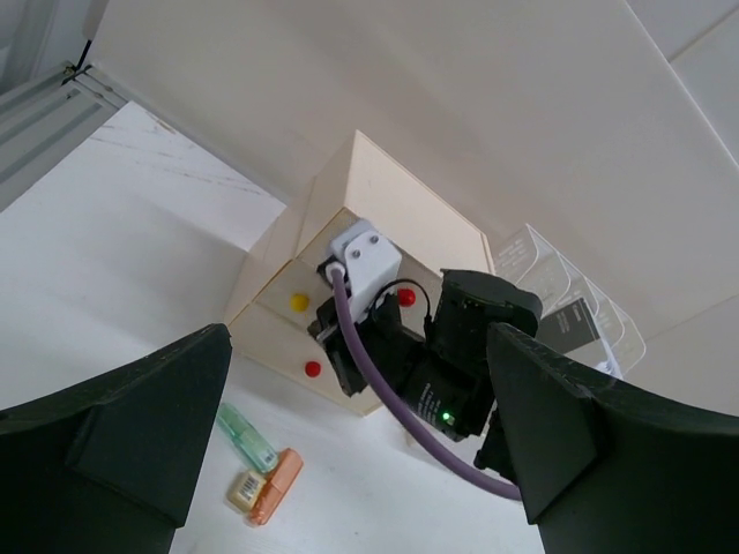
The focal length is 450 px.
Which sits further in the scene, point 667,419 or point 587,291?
point 587,291

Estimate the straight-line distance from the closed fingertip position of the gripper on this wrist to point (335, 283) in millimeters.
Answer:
172

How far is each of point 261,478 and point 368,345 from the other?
7.84 inches

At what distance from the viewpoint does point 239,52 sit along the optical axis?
64.0cm

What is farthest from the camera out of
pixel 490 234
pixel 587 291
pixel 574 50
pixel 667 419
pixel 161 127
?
pixel 490 234

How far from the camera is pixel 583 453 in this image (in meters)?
0.080

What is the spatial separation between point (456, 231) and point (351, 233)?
0.242m

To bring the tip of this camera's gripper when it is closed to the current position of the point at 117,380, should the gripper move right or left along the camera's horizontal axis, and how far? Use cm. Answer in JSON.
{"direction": "left", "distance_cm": 4.8}

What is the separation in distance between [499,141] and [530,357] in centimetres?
67.6

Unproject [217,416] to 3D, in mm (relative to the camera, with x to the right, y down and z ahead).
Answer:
(-158, 135, 458)

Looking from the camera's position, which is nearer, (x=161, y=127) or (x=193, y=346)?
(x=193, y=346)

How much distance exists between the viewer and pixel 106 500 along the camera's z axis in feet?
0.264

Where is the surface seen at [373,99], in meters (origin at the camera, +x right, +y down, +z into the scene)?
(0.001, -0.277, 0.679)

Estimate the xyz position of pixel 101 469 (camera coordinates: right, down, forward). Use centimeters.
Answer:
(-4.8, 3.3, 7.9)

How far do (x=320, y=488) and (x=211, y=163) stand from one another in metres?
0.498

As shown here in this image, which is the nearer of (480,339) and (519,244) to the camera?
(480,339)

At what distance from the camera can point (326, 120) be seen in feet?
2.304

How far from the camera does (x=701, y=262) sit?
86.2cm

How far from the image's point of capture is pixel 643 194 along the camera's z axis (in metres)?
0.771

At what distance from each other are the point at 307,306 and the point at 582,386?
397 mm

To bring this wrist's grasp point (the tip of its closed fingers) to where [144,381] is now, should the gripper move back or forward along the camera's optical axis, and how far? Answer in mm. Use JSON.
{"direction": "back", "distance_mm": 55}

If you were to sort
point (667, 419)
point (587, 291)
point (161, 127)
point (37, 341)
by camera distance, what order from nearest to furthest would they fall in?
point (667, 419) → point (37, 341) → point (161, 127) → point (587, 291)

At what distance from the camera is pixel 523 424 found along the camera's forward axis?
112mm

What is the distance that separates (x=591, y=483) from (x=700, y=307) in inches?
42.55

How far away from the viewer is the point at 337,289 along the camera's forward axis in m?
0.319

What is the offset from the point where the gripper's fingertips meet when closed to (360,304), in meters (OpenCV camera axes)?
(-0.003, -0.001, 0.191)

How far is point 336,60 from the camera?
0.644 metres
